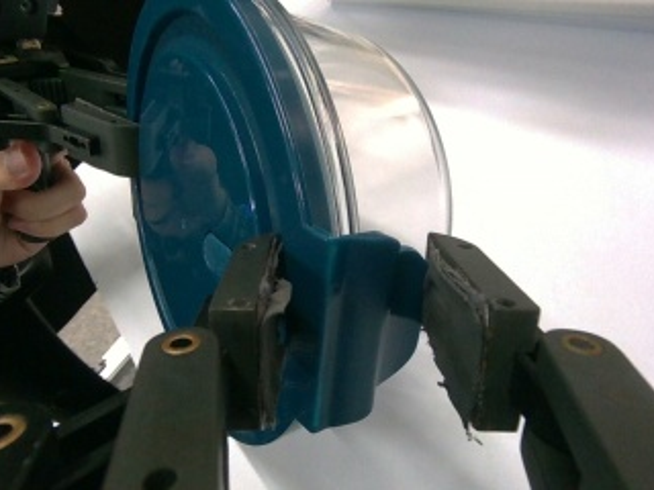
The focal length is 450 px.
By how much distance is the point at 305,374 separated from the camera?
96 millimetres

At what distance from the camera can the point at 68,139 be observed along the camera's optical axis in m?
0.183

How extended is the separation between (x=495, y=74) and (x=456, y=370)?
8.62 inches

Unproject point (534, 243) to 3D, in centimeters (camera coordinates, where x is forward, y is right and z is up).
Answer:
(19.1, 8.8, 0.0)

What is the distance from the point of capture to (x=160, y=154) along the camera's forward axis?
0.568ft

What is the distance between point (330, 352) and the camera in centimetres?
9.2

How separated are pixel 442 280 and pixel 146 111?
14.4 centimetres

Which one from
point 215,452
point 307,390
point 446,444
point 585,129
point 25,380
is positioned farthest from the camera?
point 25,380

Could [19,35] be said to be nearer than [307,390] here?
No

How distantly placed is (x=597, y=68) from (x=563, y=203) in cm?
8.0

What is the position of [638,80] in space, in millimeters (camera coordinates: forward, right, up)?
(206, 143, 75)

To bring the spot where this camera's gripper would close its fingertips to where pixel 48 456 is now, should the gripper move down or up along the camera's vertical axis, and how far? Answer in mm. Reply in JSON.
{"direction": "down", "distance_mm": 19}

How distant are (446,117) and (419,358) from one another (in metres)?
0.140

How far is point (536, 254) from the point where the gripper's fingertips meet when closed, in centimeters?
11.2

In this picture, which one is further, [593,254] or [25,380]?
[25,380]

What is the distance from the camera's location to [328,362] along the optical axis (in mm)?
92

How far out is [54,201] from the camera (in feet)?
0.825

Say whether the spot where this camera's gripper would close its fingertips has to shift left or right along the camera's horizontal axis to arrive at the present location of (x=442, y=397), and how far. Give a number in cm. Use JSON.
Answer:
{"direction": "right", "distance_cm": 4.0}

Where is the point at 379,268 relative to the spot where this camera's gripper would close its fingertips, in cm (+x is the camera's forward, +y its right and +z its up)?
(-2.2, 0.5, 0.2)

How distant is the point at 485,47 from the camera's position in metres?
0.267

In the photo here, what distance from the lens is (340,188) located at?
9.5 centimetres

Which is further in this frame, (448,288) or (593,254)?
(593,254)

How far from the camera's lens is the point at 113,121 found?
18.0cm

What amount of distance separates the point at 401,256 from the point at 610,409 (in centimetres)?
4.7

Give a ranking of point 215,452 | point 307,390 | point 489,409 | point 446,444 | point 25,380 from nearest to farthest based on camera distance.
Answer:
point 215,452
point 489,409
point 307,390
point 446,444
point 25,380

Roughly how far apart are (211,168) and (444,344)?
0.279ft

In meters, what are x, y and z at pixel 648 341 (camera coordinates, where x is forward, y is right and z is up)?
(0.154, 0.110, -0.033)
